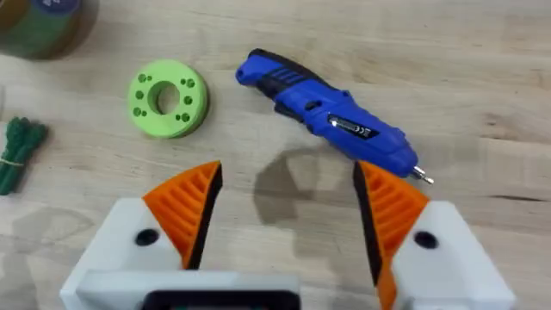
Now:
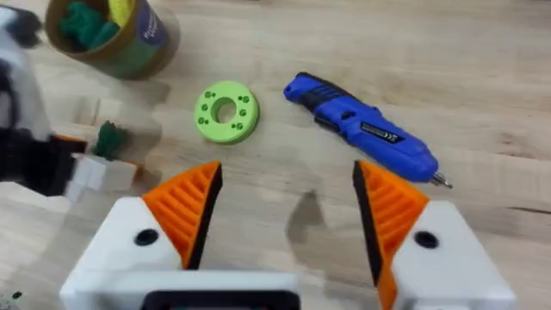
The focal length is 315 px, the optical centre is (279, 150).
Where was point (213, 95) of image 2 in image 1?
[148, 78]
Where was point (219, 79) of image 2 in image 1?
[155, 56]
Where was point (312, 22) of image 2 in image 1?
out of view
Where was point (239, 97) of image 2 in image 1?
[182, 81]
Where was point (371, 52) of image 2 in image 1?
[339, 18]
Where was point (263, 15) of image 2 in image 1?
out of view
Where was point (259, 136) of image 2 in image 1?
[211, 127]
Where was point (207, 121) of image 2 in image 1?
[144, 113]
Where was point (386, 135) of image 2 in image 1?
[358, 129]
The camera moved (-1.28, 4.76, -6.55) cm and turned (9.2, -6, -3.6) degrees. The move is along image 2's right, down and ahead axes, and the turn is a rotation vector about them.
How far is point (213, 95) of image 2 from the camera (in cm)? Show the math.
In image 1: (148, 78)
Lens distortion: small
Corrected for the turn = (148, 78) rotated by (-9.2, 6, 3.6) degrees = (191, 125)
Shift in y = 125 - 95 = 30 px
Pixels from centre = 125 - 150 = -25 px
Depth = (focal length × move down - pixels from centre × move ahead) / shift = (315 × 4.76 - (-25) × (-6.55)) / 30 = (1499.4 - 163.75) / 30 = 1335.65 / 30 = 44.5 cm
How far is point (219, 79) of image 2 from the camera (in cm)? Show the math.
In image 1: (155, 56)
Lens distortion: small
Corrected for the turn = (155, 56) rotated by (-9.2, 6, 3.6) degrees = (199, 105)
Shift in y = 105 - 79 = 26 px
Pixels from centre = 105 - 150 = -45 px
Depth = (focal length × move down - pixels from centre × move ahead) / shift = (315 × 4.76 - (-45) × (-6.55)) / 26 = (1499.4 - 294.75) / 26 = 1204.65 / 26 = 46.3 cm
